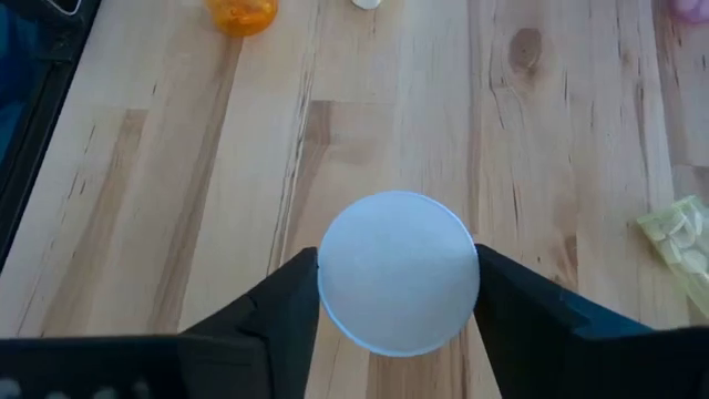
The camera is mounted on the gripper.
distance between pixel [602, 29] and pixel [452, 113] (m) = 0.10
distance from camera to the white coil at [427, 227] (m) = white coil not found
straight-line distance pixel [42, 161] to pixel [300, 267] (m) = 0.19
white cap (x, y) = [399, 272]
